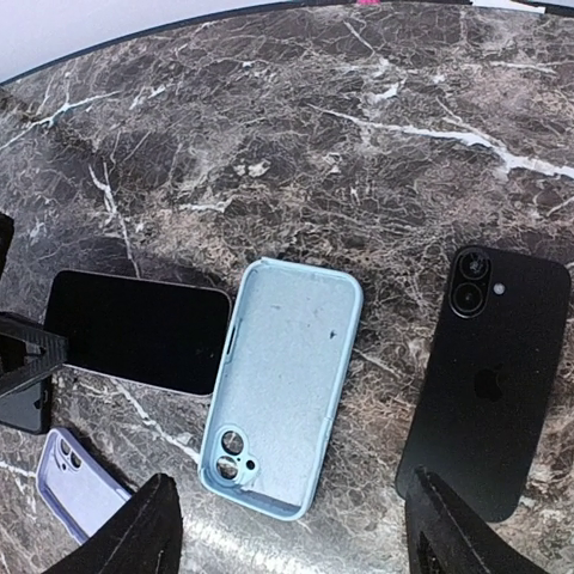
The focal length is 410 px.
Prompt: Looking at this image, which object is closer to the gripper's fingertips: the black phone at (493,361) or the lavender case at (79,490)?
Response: The black phone.

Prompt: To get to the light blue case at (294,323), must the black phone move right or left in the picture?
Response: Left.

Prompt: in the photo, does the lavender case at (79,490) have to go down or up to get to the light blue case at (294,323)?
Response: Up.

